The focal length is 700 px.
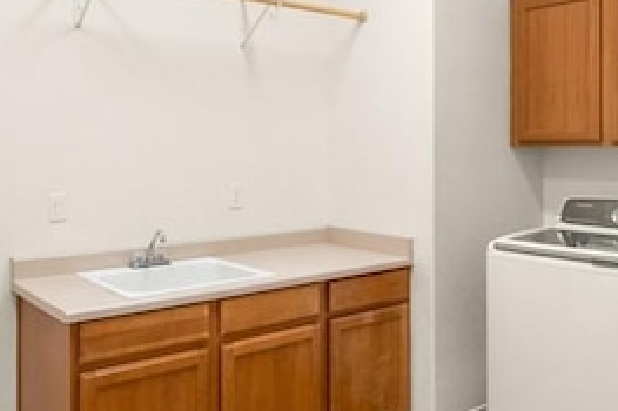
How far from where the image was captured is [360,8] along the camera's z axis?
3.40m

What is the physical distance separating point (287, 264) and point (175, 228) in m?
0.52

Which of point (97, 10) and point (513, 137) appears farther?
point (513, 137)

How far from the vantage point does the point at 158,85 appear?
3020 millimetres

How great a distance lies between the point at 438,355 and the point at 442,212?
649 millimetres

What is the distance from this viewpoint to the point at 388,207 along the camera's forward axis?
331 centimetres

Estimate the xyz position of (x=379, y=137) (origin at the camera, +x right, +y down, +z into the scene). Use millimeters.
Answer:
(342, -334, 3323)

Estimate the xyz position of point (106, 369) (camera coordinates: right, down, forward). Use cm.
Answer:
(-65, 52, 233)

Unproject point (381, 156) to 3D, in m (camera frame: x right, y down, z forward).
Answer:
(0.35, -0.24, 3.32)

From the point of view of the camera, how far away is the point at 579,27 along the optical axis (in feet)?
10.1

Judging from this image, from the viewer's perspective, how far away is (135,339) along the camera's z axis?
93.7 inches

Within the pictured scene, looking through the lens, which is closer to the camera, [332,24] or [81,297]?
[81,297]

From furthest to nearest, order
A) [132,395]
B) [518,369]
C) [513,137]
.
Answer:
[513,137] → [518,369] → [132,395]

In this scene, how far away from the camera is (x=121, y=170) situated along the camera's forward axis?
2.94 metres

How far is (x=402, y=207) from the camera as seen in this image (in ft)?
10.6

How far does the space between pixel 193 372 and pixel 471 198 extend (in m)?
1.51

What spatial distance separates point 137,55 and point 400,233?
1.43 m

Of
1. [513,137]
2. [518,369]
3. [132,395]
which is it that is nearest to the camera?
[132,395]

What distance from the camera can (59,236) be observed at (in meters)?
2.81

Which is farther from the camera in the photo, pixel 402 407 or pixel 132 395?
pixel 402 407

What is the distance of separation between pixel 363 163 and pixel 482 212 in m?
0.62

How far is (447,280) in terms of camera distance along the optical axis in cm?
320

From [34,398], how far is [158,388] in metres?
0.49
